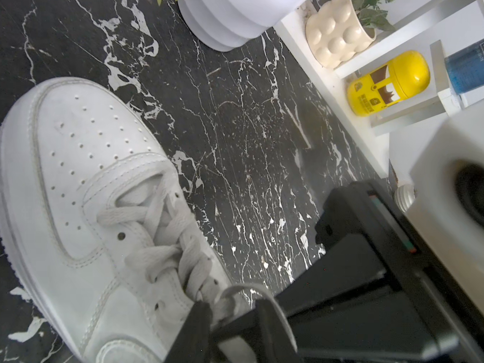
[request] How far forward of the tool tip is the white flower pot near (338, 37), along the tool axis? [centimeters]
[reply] 38.1 cm.
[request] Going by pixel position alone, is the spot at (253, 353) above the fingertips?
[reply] No.
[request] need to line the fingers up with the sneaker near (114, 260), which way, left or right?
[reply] left
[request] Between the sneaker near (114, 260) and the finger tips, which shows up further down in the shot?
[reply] The finger tips are further down in the shot.
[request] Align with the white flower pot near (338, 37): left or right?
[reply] Right, judging by the image.
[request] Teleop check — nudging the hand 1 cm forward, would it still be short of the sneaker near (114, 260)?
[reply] yes
